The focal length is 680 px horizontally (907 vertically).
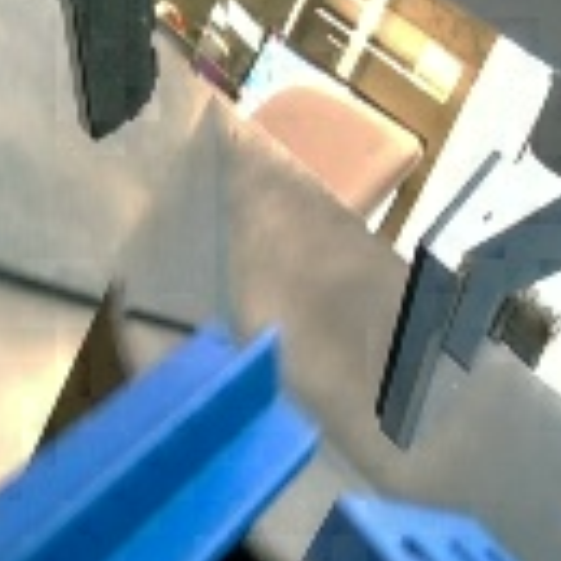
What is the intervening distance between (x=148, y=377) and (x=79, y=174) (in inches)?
12.57

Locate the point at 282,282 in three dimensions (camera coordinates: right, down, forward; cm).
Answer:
(0.1, 0.3, 66.4)

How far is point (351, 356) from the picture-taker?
0.630m

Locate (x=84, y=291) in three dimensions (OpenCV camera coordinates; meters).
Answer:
(-0.135, 0.006, 0.454)

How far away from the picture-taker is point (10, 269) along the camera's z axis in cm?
38.8

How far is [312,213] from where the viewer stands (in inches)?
26.52

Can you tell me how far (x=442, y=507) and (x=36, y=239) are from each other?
0.373m

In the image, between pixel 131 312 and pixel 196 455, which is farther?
pixel 131 312

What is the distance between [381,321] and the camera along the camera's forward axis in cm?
63.2

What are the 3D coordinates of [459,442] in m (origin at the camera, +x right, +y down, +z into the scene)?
(0.153, 0.106, 0.589)

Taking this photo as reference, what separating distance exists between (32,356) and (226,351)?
0.190m

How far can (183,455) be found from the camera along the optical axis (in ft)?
0.511

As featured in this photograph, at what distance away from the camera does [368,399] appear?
61.7 cm

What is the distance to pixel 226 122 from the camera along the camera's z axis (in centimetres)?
71.3

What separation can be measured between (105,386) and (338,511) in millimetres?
139

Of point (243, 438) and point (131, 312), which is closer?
point (243, 438)

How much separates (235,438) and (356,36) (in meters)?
2.818

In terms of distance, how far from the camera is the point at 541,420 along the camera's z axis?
1.903 ft

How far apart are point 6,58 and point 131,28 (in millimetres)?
292

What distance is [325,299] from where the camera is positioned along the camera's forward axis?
2.131 ft
